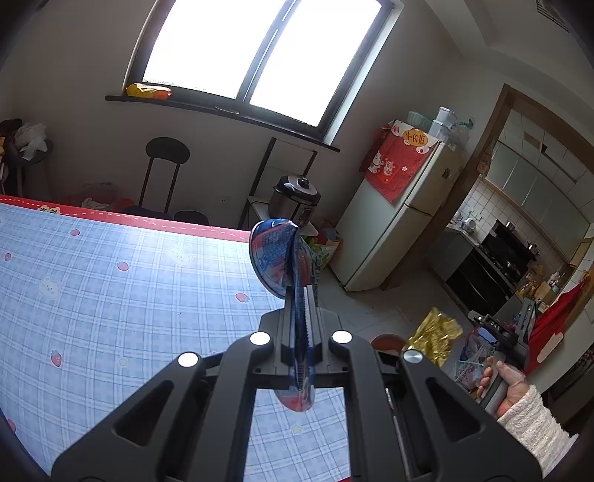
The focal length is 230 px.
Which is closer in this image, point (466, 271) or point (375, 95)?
point (375, 95)

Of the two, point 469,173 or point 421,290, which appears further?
point 421,290

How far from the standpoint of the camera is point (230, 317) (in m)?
0.414

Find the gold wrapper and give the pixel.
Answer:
(436,336)

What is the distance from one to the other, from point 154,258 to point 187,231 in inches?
5.47

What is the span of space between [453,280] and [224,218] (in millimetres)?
3060

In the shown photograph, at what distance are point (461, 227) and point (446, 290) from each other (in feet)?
3.142

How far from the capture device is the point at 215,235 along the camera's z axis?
23.18 inches

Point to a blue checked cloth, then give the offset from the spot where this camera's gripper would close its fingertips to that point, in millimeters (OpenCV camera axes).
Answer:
[111,297], offset (-347, 76, 181)

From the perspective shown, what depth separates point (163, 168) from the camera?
1.124m

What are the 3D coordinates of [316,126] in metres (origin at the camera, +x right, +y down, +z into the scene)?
(0.143, -0.846, 1.600)

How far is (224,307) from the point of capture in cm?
42.7

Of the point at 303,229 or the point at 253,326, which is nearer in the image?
the point at 253,326

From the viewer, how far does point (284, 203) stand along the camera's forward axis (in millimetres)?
1307

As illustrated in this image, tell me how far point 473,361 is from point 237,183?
8.167ft

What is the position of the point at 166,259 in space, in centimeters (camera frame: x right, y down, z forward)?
(-29.3, 4.8, 45.0)

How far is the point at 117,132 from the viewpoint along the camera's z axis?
0.840m

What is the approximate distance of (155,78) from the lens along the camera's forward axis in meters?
0.858

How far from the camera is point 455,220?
2923 millimetres
